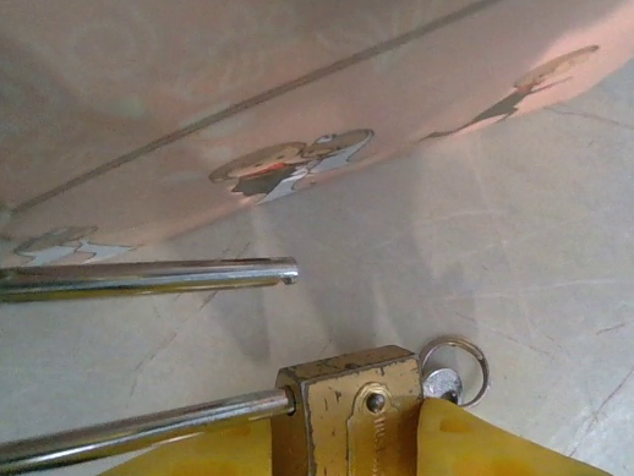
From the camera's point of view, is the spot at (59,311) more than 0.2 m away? no
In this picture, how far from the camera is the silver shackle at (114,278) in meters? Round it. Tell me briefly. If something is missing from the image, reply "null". Roughly 0.07 m from the viewpoint.
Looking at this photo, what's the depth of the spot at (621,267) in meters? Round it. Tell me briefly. Depth: 0.10 m.
